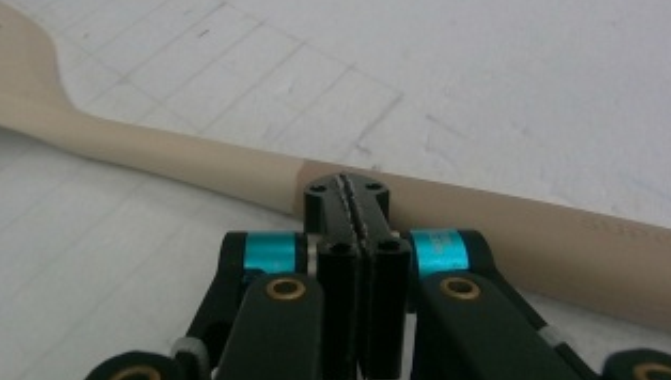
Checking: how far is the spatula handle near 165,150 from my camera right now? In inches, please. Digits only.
4.9
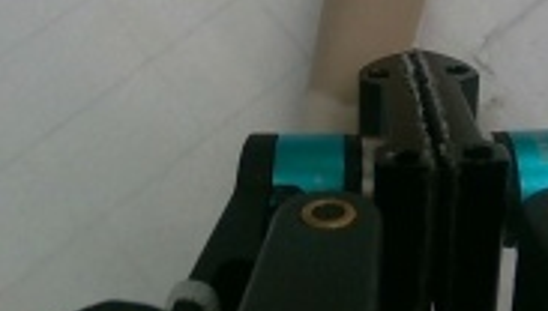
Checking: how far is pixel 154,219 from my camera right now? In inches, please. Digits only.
4.6
